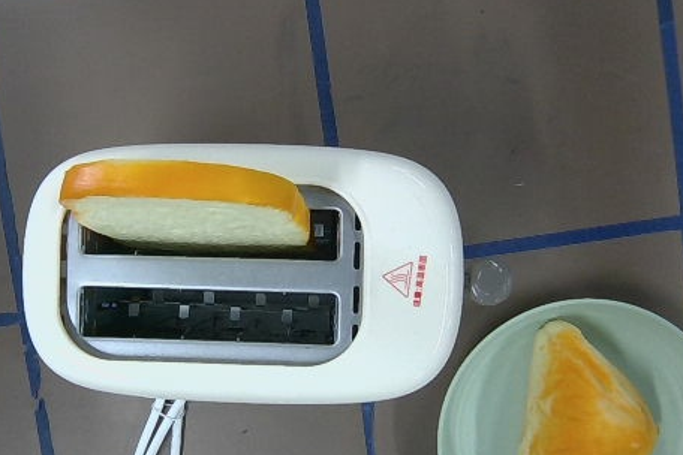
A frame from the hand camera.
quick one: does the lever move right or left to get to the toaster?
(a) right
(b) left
(b) left
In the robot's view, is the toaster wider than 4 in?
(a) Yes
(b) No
(a) Yes
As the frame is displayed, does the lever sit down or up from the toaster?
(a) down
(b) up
(b) up
